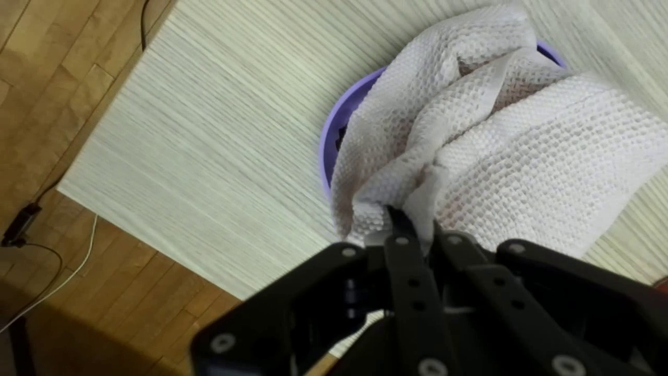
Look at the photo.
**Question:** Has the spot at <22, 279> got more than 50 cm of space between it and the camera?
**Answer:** Yep.

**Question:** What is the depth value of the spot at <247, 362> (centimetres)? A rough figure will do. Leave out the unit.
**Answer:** 8

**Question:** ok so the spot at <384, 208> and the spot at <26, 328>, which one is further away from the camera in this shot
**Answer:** spot at <26, 328>

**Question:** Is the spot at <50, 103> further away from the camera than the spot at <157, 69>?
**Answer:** Yep.

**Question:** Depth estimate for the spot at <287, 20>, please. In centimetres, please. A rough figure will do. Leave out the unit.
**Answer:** 26

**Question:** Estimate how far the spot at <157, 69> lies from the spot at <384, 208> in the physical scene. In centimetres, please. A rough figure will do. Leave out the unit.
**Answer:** 20

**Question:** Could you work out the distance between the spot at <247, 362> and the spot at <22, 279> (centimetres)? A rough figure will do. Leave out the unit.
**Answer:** 144

